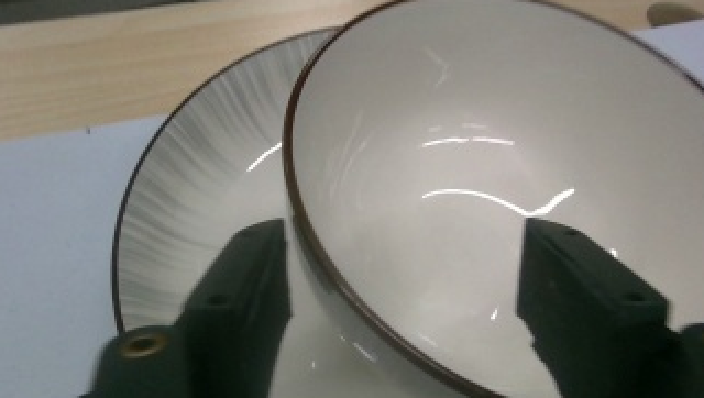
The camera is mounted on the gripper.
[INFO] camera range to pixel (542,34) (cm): 13.6
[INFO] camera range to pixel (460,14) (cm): 13.5
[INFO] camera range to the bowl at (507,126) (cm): 15.4
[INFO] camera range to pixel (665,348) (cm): 6.5
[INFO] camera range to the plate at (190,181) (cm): 15.5
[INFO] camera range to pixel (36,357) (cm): 13.7
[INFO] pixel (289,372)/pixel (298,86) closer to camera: pixel (298,86)
